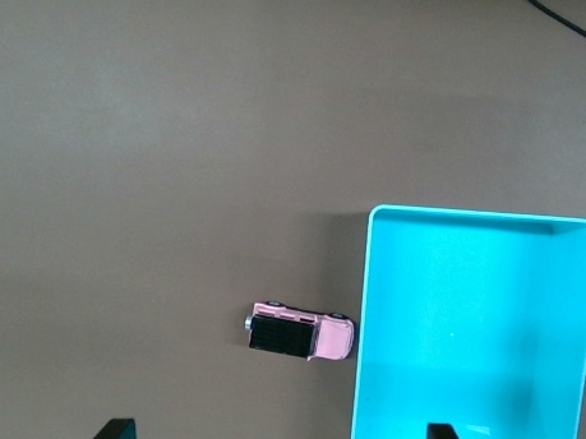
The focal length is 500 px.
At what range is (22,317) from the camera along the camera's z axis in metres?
0.65

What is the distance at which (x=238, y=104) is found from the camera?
60.4 cm

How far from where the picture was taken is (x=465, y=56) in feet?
1.89

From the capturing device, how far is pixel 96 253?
24.90 inches

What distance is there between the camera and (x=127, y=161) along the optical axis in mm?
621

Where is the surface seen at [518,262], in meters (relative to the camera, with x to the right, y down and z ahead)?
(0.274, 0.052, 0.582)

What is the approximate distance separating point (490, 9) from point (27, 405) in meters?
0.76

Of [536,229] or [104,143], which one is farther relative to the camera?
[104,143]

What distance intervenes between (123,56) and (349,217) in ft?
1.09

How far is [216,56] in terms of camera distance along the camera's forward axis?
0.60 metres

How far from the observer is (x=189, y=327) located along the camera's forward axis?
0.63 meters

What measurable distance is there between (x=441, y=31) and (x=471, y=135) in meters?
0.13

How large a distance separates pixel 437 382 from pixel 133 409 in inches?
15.57

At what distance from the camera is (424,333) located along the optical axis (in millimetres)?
599

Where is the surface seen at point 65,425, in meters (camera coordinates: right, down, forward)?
(-0.302, 0.275, 0.652)

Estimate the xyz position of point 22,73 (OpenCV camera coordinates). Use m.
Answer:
(-0.328, -0.177, 0.626)

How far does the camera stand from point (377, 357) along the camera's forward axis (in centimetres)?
60.7

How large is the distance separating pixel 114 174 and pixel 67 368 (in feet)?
0.86

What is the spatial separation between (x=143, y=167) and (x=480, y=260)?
0.43m

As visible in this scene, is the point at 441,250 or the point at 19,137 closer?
the point at 441,250

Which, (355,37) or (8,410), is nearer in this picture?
(355,37)
